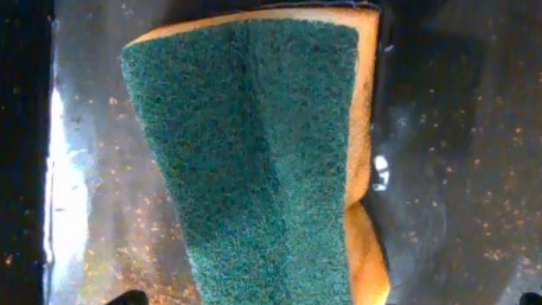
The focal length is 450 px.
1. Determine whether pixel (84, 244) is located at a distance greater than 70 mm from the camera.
Yes.
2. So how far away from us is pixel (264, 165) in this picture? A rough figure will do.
About 105 mm.
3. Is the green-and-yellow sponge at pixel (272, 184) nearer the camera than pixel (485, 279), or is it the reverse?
The green-and-yellow sponge at pixel (272, 184).
